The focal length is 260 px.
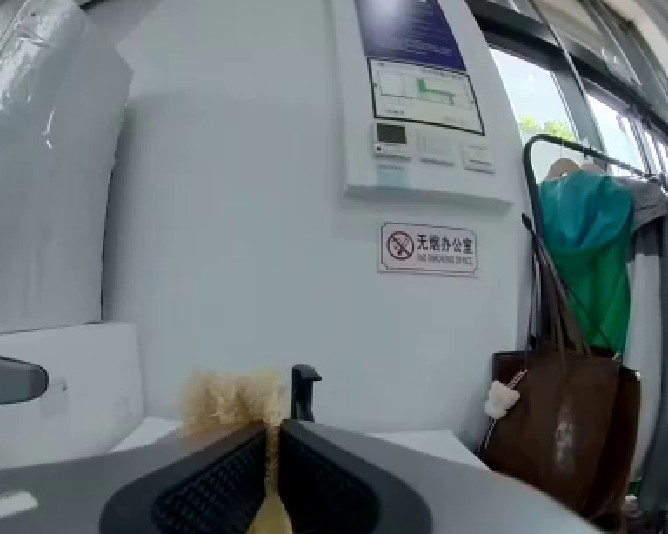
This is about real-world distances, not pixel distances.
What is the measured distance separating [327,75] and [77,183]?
0.67 m

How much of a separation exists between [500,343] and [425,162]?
466mm

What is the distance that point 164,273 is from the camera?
52.5 cm

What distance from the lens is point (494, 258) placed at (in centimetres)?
64.0

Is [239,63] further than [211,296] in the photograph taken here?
Yes

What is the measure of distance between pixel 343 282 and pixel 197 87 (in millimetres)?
664

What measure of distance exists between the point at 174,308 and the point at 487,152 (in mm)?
854

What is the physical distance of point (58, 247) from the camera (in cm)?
32.3

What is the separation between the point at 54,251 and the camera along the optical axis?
315mm

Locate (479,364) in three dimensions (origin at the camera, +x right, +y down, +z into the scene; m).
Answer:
(0.361, 0.226, 0.597)

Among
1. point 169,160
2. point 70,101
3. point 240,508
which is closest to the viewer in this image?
point 240,508

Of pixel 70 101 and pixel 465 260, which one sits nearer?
pixel 70 101

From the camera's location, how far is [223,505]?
0.200 ft

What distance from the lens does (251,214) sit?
0.58 m

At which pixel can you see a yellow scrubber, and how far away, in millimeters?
(230,402), 105 millimeters

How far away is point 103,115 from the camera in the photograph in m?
0.42

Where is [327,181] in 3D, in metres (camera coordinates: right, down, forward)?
(-0.011, -0.200, 0.614)

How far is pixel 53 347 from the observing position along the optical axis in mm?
255
